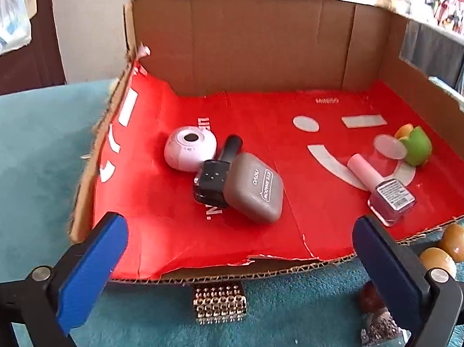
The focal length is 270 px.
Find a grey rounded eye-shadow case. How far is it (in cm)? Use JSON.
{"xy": [256, 194], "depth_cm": 19.2}
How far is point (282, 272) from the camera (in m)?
0.134
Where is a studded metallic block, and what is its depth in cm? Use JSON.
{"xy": [219, 303], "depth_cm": 13.6}
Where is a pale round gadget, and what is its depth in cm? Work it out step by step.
Pixel: (190, 149)
Opposite edges: (165, 144), (215, 152)
Apparent size = sqrt((215 - 165)^2 + (152 - 144)^2) = 51 px
Physical size: about 4.6 cm
Distance = focal length * physical size / apparent size = 270 * 4.6 / 51 = 24.4 cm
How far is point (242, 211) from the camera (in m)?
0.192
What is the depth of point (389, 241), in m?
0.083
